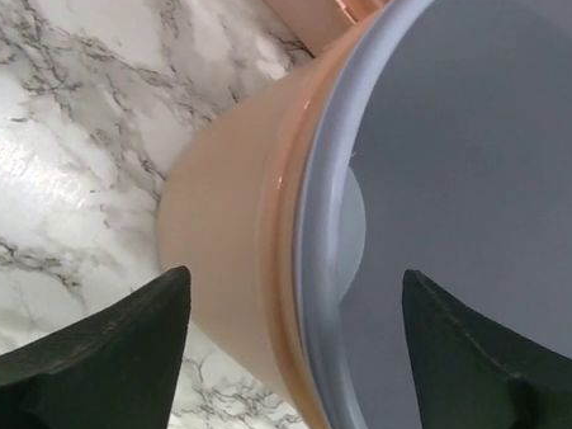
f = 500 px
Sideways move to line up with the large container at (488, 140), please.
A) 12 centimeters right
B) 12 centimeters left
A) 12 centimeters right
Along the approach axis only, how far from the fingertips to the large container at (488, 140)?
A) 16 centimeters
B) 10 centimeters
A) 16 centimeters
